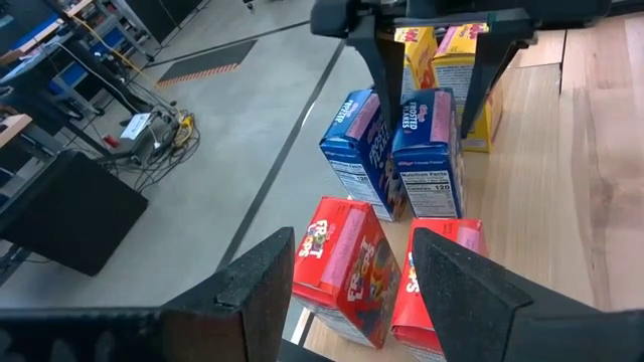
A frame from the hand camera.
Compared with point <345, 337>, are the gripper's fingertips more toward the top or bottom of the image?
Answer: top
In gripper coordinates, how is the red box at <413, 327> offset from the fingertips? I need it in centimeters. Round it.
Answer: right 3 cm, down 7 cm, forward 3 cm
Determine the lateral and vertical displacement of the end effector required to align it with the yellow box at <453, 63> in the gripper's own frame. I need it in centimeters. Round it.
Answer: right 10 cm, up 6 cm
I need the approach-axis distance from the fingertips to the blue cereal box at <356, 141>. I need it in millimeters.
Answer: 167 mm
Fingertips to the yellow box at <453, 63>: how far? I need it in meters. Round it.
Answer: 0.24 m
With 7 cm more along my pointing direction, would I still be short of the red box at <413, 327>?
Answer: no
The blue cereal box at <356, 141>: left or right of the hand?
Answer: right
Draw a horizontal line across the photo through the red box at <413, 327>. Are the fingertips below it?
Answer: no
